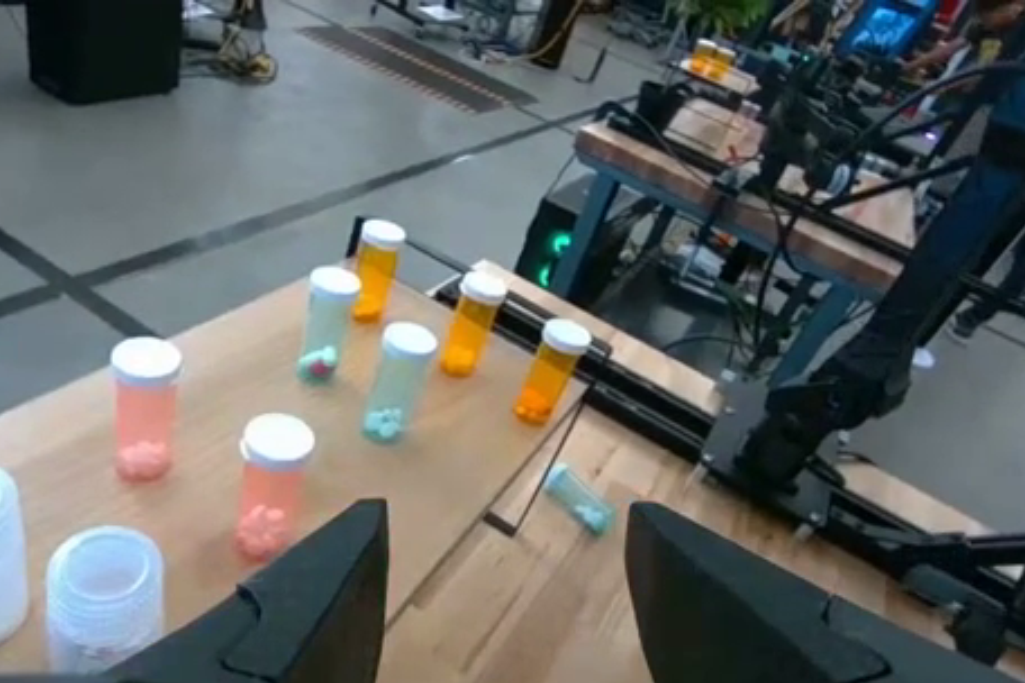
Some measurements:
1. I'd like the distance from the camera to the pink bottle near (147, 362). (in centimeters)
About 28.8 cm.
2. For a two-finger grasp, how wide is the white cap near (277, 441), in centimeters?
Somewhere near 2.6 cm.
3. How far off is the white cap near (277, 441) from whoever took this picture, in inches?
Roughly 10.8 in from the viewpoint.
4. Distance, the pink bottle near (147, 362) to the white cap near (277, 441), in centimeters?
I get 6.5 cm.
